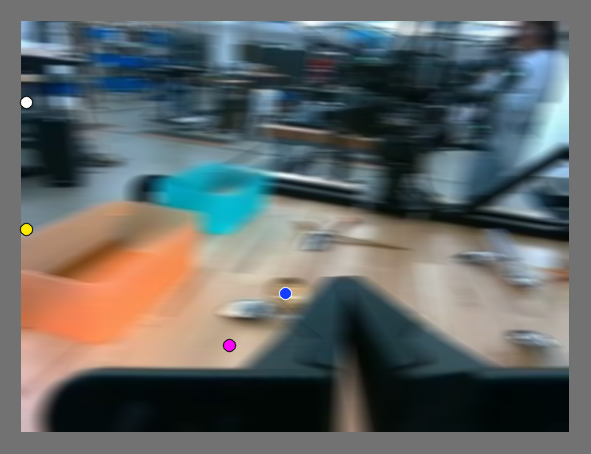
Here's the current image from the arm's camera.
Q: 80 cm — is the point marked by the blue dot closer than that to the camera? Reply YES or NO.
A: YES
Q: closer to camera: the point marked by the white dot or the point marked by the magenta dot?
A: point marked by the magenta dot
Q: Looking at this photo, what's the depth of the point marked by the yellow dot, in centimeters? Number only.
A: 244.5
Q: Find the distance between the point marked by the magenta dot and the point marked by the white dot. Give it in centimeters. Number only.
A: 424.7
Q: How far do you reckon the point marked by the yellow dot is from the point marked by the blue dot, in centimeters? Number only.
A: 265.6
